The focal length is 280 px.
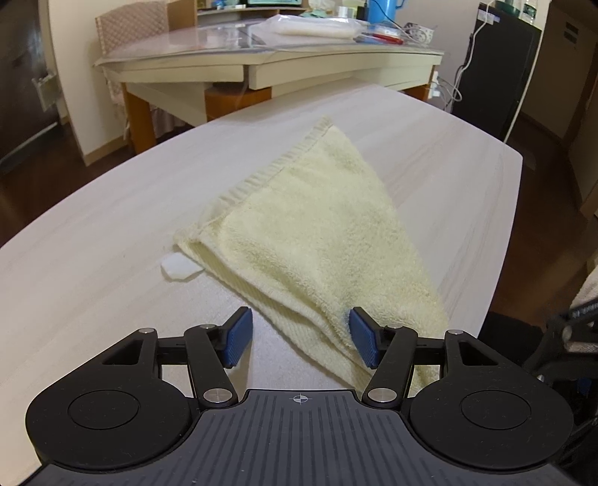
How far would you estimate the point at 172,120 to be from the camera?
3.702 ft

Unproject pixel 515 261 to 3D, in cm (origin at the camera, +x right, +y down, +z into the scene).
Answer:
(107.7, 8.0, 108.4)

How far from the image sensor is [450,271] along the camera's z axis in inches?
7.85

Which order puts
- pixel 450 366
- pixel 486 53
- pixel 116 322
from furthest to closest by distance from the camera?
pixel 486 53, pixel 116 322, pixel 450 366

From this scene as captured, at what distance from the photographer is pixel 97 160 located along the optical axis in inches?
55.03

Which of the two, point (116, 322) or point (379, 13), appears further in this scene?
point (379, 13)

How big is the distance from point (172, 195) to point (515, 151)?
553mm

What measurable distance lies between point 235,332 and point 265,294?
6.3 centimetres

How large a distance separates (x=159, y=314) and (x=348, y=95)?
0.451 metres

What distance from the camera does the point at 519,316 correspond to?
89.3 cm

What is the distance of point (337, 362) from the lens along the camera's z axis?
151 millimetres

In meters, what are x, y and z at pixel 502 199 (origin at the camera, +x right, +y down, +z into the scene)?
(0.250, -0.056, 0.273)

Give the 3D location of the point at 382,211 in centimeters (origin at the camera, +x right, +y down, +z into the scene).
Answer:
(7.1, -2.9, 22.8)

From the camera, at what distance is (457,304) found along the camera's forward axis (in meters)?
0.180

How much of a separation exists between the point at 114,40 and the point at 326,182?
5.159 feet

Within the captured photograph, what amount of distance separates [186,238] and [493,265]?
262 millimetres

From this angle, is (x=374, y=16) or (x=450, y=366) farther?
(x=374, y=16)

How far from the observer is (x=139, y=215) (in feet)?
0.731

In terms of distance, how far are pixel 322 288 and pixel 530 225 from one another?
71.04 inches

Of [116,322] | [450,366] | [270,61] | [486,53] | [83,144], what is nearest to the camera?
[450,366]

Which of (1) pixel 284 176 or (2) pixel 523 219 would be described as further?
(2) pixel 523 219

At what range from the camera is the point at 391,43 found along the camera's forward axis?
548mm

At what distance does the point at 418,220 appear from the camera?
0.772 ft
